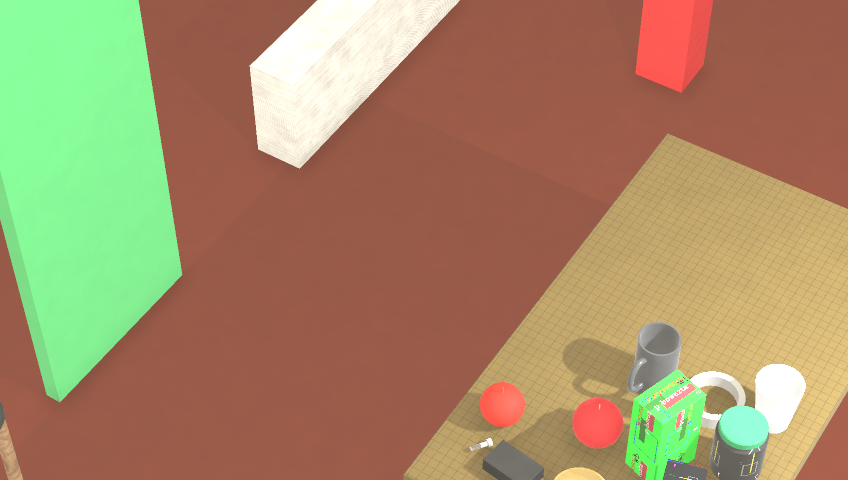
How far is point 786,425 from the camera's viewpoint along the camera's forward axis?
2.82 metres

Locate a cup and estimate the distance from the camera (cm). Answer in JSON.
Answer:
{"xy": [778, 395], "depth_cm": 284.4}

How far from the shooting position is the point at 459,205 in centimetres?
441.0

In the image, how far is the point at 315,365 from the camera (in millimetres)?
4078

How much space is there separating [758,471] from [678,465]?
0.14 meters

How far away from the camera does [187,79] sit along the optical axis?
4.72 meters

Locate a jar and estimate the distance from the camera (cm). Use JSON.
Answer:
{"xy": [739, 444], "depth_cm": 268.8}

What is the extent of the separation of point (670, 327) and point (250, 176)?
1.86 metres

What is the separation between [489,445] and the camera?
280.9 centimetres

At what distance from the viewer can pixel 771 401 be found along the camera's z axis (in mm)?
2758

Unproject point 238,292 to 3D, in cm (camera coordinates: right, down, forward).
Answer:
(-43.7, 12.4, 422.5)

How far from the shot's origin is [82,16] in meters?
3.48

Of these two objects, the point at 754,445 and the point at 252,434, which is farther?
the point at 252,434

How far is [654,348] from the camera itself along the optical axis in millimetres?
2888

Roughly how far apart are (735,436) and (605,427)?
0.658ft

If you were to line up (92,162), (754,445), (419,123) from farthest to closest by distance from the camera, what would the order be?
(419,123) > (92,162) > (754,445)

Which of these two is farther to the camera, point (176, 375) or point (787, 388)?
point (176, 375)

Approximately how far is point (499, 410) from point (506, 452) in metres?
0.07

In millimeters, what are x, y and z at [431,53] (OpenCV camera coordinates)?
(20, -497, 4783)
